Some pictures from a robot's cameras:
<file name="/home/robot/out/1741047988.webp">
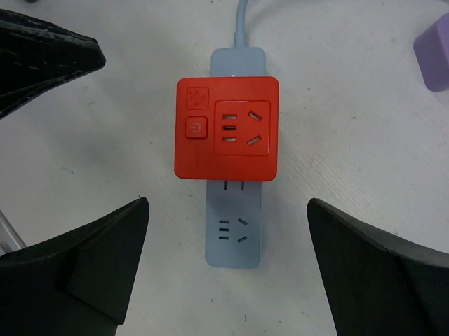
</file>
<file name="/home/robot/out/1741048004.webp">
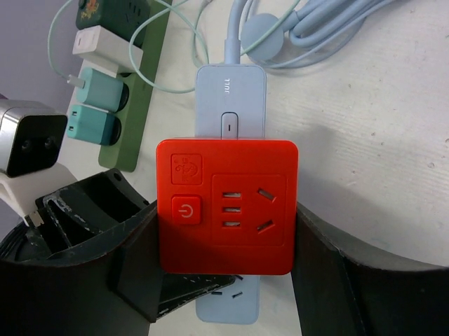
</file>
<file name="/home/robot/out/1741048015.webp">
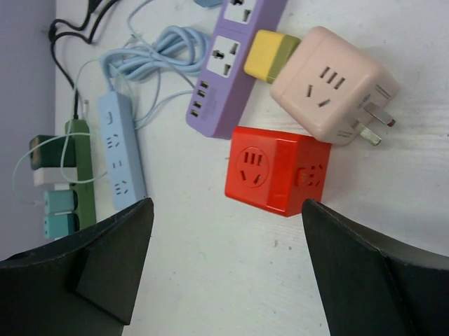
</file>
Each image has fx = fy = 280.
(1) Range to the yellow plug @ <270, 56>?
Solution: approximately 232 mm
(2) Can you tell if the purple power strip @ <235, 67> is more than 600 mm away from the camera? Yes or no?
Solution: no
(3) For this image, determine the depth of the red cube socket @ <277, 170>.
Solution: approximately 193 mm
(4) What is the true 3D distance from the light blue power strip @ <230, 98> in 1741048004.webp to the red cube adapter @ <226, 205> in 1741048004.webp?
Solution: approximately 60 mm
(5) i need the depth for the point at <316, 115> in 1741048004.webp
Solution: approximately 228 mm
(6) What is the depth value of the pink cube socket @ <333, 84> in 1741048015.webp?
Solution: approximately 168 mm
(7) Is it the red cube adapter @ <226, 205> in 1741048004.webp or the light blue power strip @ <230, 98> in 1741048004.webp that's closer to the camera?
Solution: the red cube adapter
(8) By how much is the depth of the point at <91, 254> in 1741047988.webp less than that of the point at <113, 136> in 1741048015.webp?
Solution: 309 mm
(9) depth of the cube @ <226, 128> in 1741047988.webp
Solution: approximately 157 mm
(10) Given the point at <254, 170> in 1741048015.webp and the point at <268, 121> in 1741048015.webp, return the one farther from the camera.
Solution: the point at <268, 121> in 1741048015.webp
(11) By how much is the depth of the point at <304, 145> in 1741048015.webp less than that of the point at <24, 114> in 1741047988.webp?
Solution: 82 mm
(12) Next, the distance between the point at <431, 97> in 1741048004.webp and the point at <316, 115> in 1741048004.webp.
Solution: approximately 79 mm
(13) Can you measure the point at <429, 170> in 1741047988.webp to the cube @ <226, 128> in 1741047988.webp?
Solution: approximately 174 mm
